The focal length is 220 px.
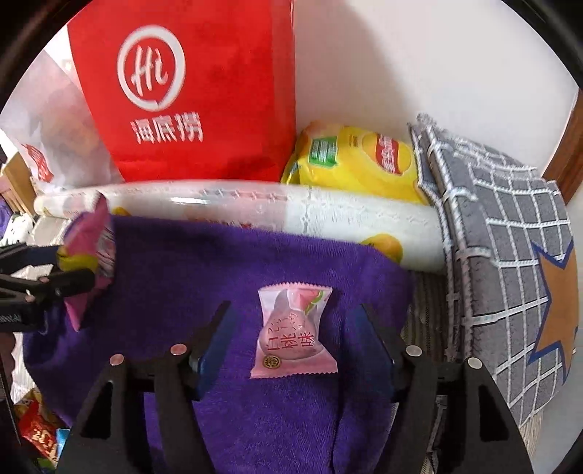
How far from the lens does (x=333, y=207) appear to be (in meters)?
0.164

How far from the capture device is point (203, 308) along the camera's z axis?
0.160 meters

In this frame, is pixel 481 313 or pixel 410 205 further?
pixel 410 205

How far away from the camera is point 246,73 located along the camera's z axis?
117mm

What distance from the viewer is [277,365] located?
127 millimetres

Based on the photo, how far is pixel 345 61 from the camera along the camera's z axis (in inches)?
7.26

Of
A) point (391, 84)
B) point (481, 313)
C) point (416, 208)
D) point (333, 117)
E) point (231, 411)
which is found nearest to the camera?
point (481, 313)

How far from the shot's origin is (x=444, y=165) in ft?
0.427

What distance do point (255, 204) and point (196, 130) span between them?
0.290ft

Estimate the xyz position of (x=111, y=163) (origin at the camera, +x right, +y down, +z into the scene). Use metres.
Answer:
(-0.267, -0.122, 0.225)

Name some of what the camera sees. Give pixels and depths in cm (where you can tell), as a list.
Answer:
- grey checked cushion [510,237]
- yellow chip bag [357,160]: 20.6 cm
- pink peach candy [293,332]: 13.5 cm

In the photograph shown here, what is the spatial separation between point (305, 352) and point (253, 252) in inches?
3.21

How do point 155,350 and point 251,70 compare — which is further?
point 155,350

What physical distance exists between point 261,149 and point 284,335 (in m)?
0.145

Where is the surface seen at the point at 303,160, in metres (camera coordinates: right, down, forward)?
(0.007, -0.083, 0.200)

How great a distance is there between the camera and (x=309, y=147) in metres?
0.208

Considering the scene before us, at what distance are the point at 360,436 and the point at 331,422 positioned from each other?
2.3 cm

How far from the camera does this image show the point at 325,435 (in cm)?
10.7
